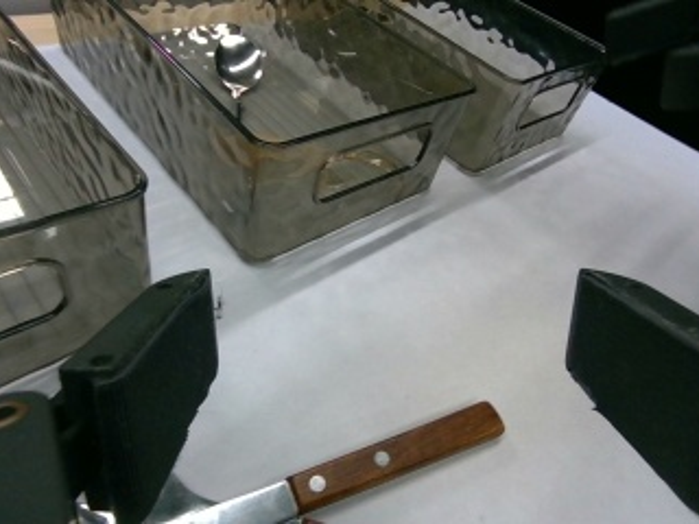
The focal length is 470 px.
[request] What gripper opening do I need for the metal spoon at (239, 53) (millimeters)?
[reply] 35 millimeters
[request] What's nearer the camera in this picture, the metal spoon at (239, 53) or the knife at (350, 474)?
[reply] The knife
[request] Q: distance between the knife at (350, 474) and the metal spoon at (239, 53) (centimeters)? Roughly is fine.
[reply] 30 centimeters
